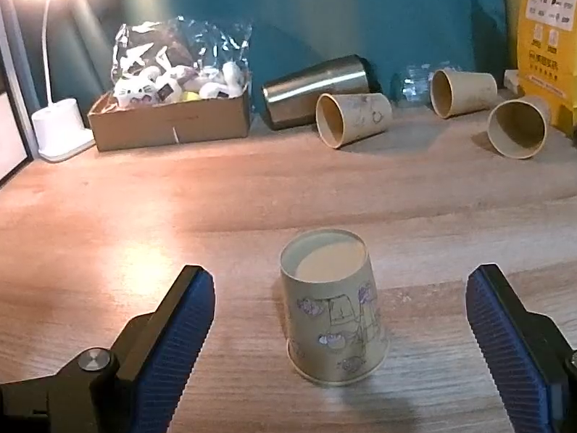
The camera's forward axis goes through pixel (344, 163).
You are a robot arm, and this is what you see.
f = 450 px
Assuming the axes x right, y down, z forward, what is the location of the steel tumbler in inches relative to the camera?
(-1.7, -3.2, 25.2)
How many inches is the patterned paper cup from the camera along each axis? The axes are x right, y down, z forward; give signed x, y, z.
(-0.1, 3.5, 9.5)
